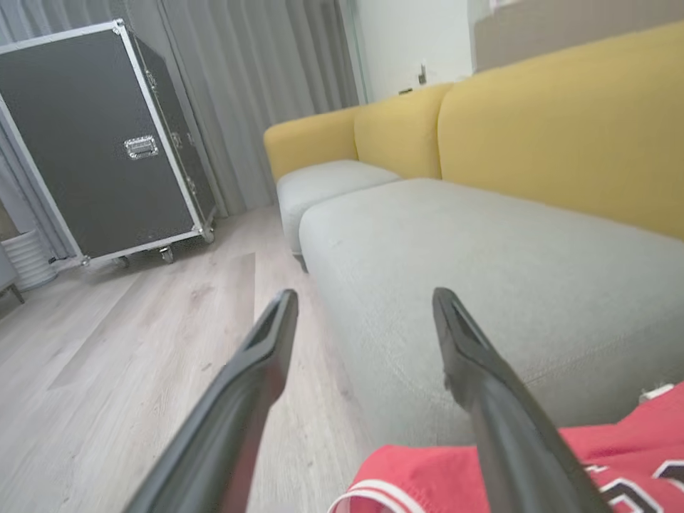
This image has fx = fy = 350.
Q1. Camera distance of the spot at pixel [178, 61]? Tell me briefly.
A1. That's 283.3 cm.

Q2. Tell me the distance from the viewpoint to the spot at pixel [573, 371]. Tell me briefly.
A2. The camera is 37.2 cm from the spot at pixel [573, 371].

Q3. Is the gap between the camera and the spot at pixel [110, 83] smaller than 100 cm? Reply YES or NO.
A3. NO.

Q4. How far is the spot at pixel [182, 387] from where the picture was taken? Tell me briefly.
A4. 103.8 cm from the camera.

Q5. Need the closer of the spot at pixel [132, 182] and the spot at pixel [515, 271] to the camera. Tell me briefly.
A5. It looks like the spot at pixel [515, 271] is nearer.

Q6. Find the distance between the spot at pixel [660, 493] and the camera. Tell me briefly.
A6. The depth is 17.4 cm.

